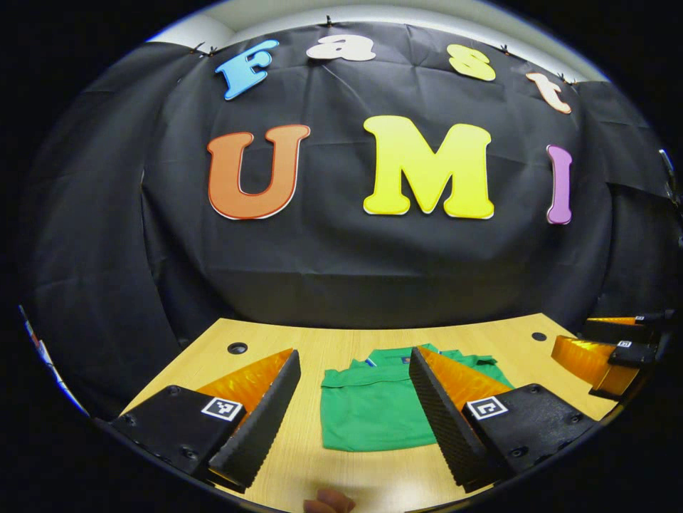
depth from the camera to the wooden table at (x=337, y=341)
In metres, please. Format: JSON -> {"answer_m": 0.541}
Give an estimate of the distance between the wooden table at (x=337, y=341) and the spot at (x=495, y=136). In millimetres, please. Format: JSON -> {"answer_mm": 808}
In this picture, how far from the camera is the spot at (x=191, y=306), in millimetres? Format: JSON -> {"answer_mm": 638}
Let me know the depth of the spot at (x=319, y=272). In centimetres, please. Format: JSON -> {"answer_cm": 58.5}
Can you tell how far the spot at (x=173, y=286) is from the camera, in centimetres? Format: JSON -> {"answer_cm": 60.6}
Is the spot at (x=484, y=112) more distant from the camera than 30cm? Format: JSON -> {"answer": true}
